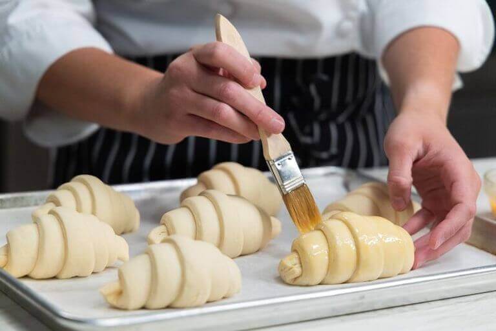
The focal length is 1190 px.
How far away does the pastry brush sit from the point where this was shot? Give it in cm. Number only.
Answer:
100.2
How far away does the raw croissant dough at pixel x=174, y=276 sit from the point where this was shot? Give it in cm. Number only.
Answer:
86.6
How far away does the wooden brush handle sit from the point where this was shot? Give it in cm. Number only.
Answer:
101.3
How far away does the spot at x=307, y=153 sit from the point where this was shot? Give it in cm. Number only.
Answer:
133.7
